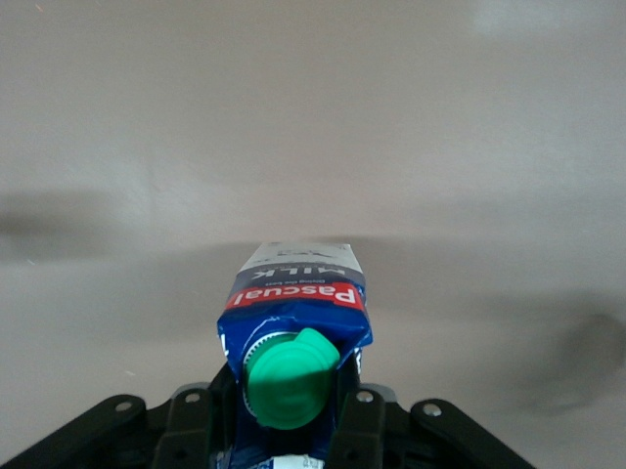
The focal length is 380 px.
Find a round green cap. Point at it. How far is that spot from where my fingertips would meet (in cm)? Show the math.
Where the fingertips would meet: at (292, 381), depth ≈ 16.4 cm
Round green cap: at (290, 379), depth ≈ 12.9 cm
Forward = object depth − fingertip depth = 12.9 − 16.4 = -3.5 cm
Right of the fingertips ≈ 0.2 cm
Down from the fingertips ≈ -1.4 cm
Total distance = √(forward² + right² + down²) = √((-3.5)² + 0.2² + (-1.4)²) = 3.8 cm
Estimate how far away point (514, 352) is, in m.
0.424
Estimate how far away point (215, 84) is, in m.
0.392
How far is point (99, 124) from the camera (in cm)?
39.4
